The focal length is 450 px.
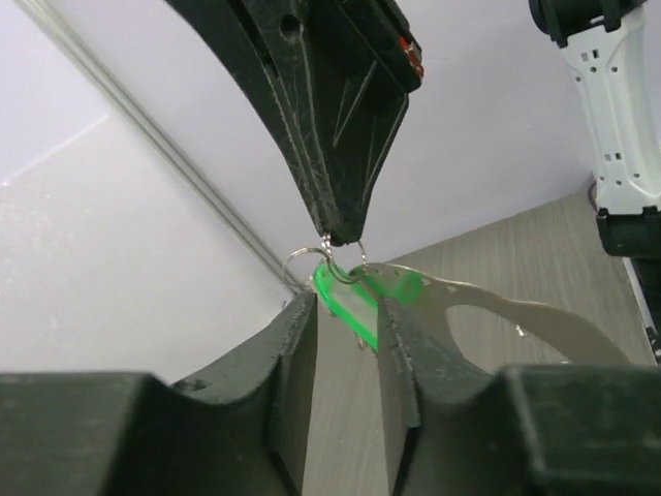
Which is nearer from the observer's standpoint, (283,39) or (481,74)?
(283,39)

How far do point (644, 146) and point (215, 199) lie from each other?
0.84 m

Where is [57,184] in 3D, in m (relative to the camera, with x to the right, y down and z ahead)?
(-0.469, -0.109, 0.788)

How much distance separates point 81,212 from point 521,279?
760 millimetres

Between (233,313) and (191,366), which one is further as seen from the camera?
(233,313)

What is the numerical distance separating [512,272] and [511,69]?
329mm

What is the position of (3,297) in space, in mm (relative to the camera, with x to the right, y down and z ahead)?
(-481, 72, 676)

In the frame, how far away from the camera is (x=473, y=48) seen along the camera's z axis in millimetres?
700

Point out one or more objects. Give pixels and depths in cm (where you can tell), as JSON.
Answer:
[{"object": "silver keyring", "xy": [327, 251]}, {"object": "green-tagged key", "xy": [334, 281], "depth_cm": 16.9}]

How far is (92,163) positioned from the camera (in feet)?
2.78

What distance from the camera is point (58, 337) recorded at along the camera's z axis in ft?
2.34

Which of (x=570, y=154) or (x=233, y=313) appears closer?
(x=570, y=154)

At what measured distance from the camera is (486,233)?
2.779 ft

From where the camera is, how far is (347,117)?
0.17 meters

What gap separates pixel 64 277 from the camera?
2.461 feet

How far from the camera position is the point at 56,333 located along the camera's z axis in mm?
714

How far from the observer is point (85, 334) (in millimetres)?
747

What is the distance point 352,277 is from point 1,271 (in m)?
0.72
